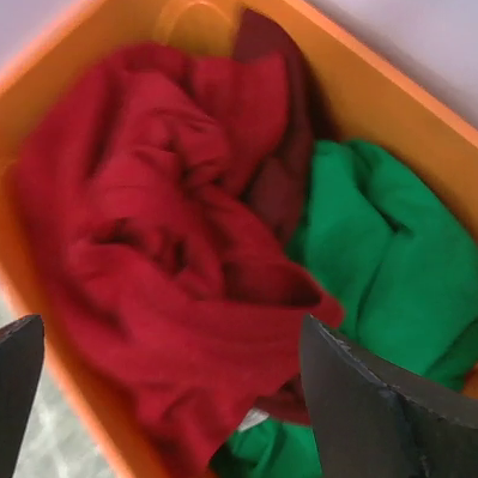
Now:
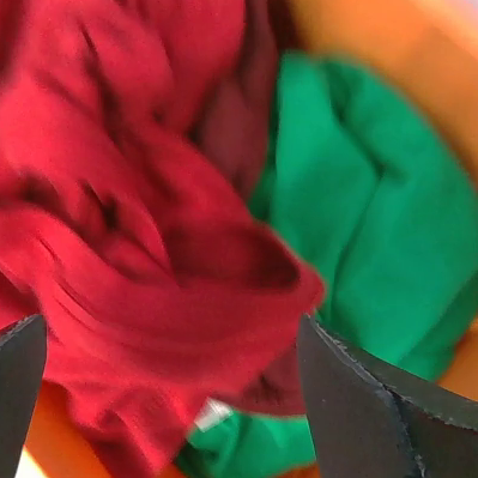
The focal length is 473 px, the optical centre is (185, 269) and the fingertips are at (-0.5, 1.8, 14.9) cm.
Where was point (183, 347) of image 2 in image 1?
[231, 353]
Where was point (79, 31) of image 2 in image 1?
[163, 121]
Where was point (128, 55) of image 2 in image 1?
[199, 138]
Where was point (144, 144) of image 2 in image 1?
[207, 202]
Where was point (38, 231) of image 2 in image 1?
[124, 264]
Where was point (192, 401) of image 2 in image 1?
[235, 403]
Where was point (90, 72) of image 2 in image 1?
[170, 148]
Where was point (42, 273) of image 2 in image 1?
[126, 296]
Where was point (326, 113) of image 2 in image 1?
[349, 183]
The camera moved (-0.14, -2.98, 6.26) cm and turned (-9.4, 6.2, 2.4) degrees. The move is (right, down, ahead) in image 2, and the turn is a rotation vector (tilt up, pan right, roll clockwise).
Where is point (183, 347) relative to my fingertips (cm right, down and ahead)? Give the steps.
Match in image 1: (231, 353)
Lens distortion: small
Corrected for the turn = (231, 353) rotated by (9.4, -6.2, -2.4) degrees = (181, 273)
Disparity in y = 273 - 347 = -74 px
Pixels from centre = 273 - 269 = 4 px
Depth = (focal length × move down - pixels from centre × move ahead) / disparity = (473 × (-2.98) - 4 × 6.26) / (-74) = (-1409.54 - 25.04) / (-74) = -1434.58 / (-74) = 19.4 cm
Right of the camera = (x - centre x) × depth / focal length = (183 - 185) × 19.4 / 473 = -0.1 cm
Down from the camera = (y - centre y) × depth / focal length = (347 - 269) × 19.4 / 473 = 3.2 cm
Offset = (right, down, depth) - fingertips = (-0.1, 3.2, 19.4) - (-0.5, 1.8, 14.9) = (0.4, 1.4, 4.5) cm
If I closed now, would that point be between the fingertips? no
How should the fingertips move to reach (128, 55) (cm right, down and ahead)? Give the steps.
Match in image 1: (199, 138)
Lens distortion: small
Corrected for the turn = (199, 138) rotated by (9.4, -6.2, -2.4) degrees = (139, 50)
Disparity in x = 139 - 128 = 11 px
Pixels from centre = 139 - 185 = -46 px
Depth = (focal length × move right - pixels from centre × move ahead) / disparity = (473 × (-0.14) - (-46) × 6.26) / 11 = (-66.22 - (-287.96)) / 11 = 221.74 / 11 = 20.2 cm
Right of the camera = (x - centre x) × depth / focal length = (128 - 185) × 20.2 / 473 = -2.4 cm
Down from the camera = (y - centre y) × depth / focal length = (55 - 269) × 20.2 / 473 = -9.1 cm
Offset = (right, down, depth) - fingertips = (-2.4, -9.1, 20.2) - (-0.5, 1.8, 14.9) = (-1.9, -10.9, 5.3) cm
If I closed now, would that point be between the fingertips? no
